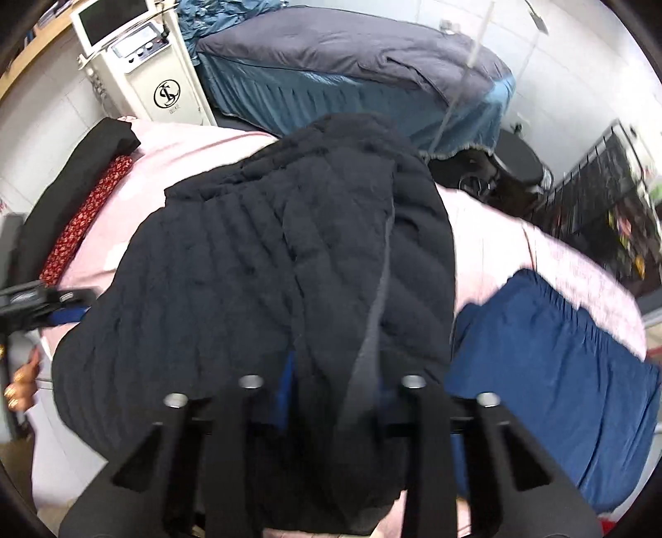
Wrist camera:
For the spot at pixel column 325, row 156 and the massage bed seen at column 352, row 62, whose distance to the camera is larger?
massage bed seen at column 352, row 62
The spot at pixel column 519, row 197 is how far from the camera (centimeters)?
104.5
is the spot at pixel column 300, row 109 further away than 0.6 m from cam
yep
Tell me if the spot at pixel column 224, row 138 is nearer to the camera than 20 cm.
nope
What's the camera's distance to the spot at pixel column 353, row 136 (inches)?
6.9
